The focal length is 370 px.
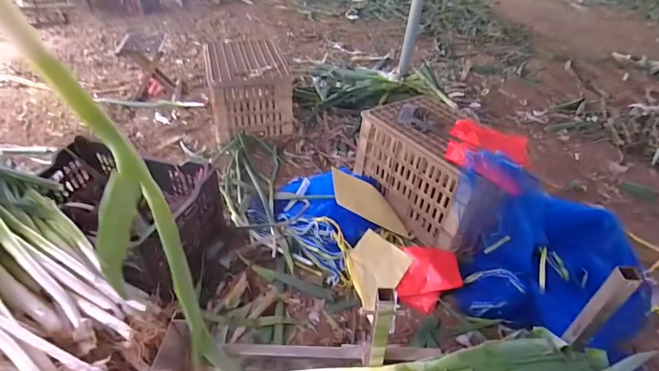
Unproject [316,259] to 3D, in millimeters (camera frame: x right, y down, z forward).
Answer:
(-40, 222, 1107)

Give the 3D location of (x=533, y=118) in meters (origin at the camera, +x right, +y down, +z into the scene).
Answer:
(1.126, -0.370, 2.036)

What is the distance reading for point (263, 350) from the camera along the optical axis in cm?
72.1

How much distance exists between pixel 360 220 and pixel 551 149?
1.22 meters

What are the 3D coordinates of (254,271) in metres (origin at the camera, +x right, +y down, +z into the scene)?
(-0.219, 0.253, 1.078)

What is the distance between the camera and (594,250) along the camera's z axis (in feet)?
3.52

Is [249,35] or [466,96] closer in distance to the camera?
[466,96]

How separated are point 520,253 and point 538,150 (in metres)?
0.99

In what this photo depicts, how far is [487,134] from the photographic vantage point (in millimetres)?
1140

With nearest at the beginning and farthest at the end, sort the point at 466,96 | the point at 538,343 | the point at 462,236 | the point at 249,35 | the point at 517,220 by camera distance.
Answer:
1. the point at 538,343
2. the point at 517,220
3. the point at 462,236
4. the point at 466,96
5. the point at 249,35

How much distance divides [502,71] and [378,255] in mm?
1917

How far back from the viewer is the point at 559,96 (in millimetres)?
2228

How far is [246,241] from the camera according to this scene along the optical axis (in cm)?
115.6

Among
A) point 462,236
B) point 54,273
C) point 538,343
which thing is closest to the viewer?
point 538,343

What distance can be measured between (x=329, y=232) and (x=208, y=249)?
0.37 metres

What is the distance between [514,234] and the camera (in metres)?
1.00

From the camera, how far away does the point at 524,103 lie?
2.14 metres

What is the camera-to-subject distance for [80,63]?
2.14m

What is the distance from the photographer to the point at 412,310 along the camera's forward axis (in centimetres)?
103.6

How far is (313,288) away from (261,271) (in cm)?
16.3

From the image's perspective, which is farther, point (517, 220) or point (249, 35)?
point (249, 35)

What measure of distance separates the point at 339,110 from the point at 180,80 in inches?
35.77

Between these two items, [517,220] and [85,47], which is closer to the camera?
[517,220]
